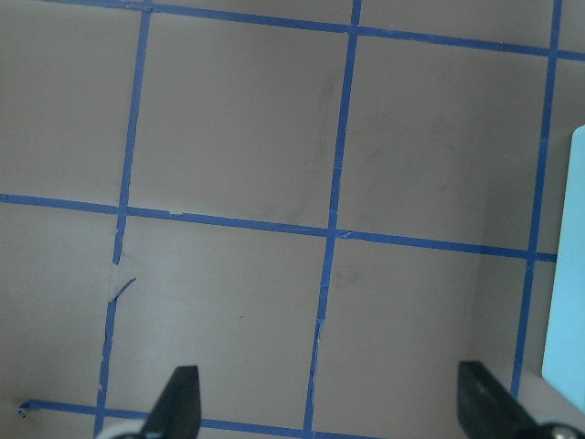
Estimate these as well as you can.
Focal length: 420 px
- What depth would a depth sensor at the camera report for the point at [204, 373]? Measure in centimetres. A rough figure will do. Tell me briefly.
- Approximately 50 centimeters.
- Checking: how far is the point at [192, 359] from my camera right now? Measure in centimetres. A rough figure will do. Tell me briefly.
- It's roughly 50 centimeters from the lens.
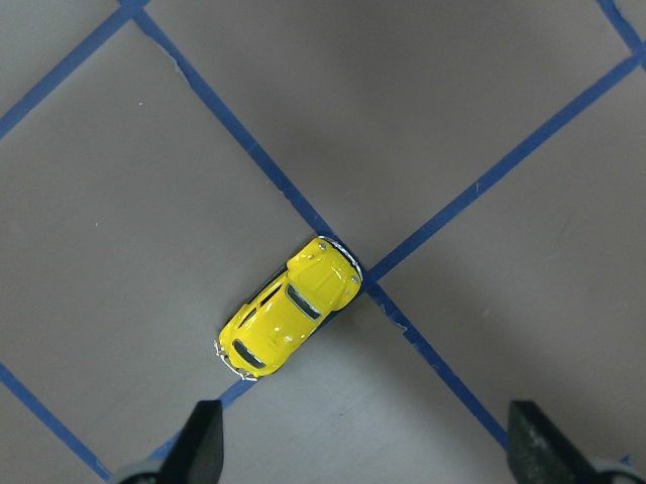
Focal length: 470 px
- What depth would a depth sensor at the camera report for the point at [499, 222]? Measure in centimetres. A rough figure will do. Tell me briefly.
- Approximately 26 centimeters.
- Checking: how far is the point at [300, 21] from my camera right now? Measure in centimetres. A rough figure will do. Tell me briefly.
- It's roughly 24 centimeters from the lens.
